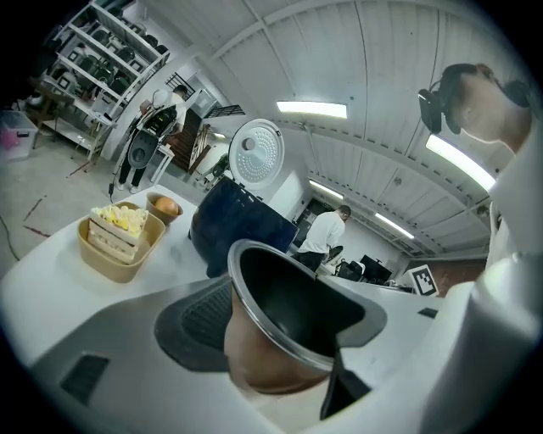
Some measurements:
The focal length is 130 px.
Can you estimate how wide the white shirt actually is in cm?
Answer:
Edge to edge, the white shirt spans 35 centimeters.
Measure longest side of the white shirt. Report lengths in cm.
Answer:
At its longest, the white shirt measures roughly 50 centimeters.
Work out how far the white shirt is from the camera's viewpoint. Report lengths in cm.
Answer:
The z-distance from the camera to the white shirt is 134 centimeters.
